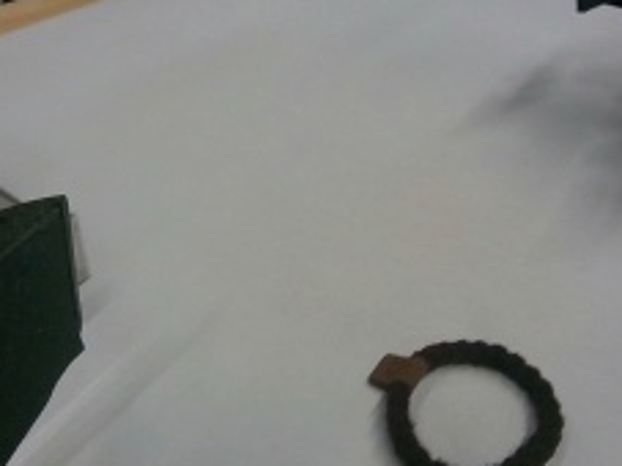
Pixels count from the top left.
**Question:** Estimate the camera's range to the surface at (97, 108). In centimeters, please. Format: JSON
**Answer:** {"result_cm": 35.0}

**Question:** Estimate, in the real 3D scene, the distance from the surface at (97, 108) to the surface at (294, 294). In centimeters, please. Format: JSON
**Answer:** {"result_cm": 18.6}

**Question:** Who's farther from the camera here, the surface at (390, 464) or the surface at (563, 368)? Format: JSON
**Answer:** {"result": "surface at (563, 368)"}

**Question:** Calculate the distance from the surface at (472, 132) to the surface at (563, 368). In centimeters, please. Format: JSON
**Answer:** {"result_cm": 16.2}

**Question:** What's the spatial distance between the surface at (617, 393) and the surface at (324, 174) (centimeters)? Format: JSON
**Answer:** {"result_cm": 16.5}

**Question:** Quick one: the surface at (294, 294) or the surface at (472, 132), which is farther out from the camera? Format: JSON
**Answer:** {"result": "surface at (472, 132)"}

